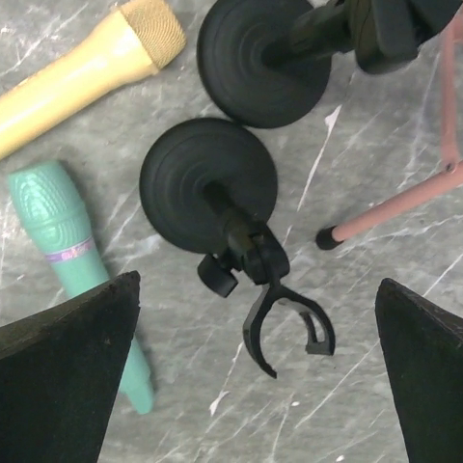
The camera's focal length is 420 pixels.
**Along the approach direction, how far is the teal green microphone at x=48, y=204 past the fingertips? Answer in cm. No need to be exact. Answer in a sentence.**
The gripper's remaining advance to be level with the teal green microphone at x=48, y=204 is 11 cm.

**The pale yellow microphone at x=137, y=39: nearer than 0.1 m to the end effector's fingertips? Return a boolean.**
False

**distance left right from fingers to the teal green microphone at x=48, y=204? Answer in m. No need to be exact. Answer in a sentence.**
Relative to the jaws, the side-to-side position of the teal green microphone at x=48, y=204 is 0.15 m to the left.

